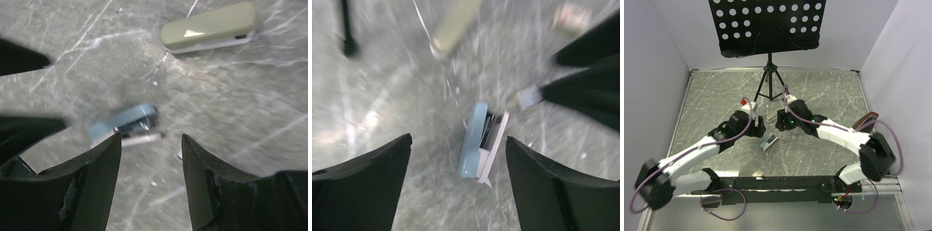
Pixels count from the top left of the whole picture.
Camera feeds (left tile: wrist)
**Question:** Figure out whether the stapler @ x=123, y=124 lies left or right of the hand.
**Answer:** Left.

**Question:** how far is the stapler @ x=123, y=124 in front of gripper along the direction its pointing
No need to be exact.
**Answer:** 7 centimeters.

